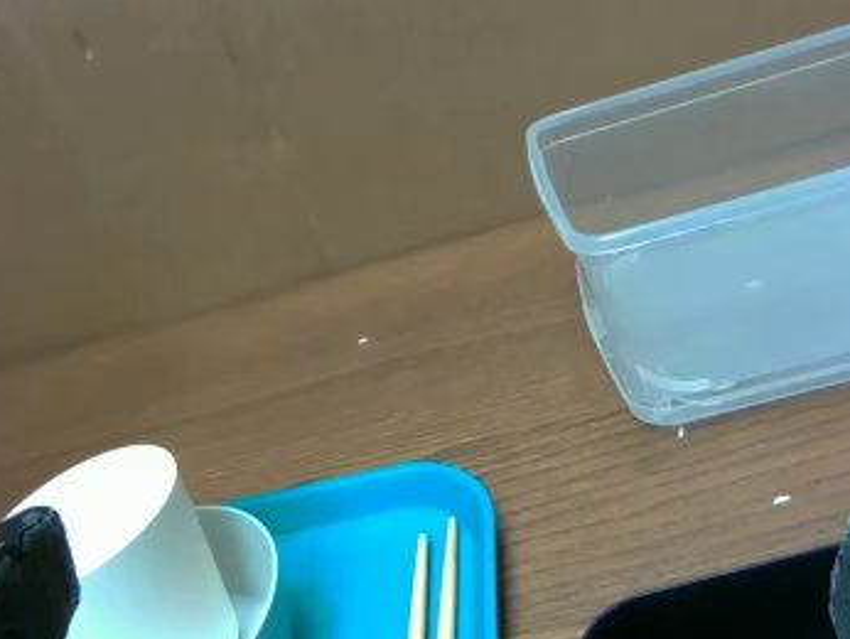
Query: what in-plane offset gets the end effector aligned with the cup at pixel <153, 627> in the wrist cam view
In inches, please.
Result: Needs 4.1 inches to the left and 6.3 inches down to point at the cup at pixel <153, 627>.
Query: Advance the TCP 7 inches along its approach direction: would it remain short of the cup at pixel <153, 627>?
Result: No.
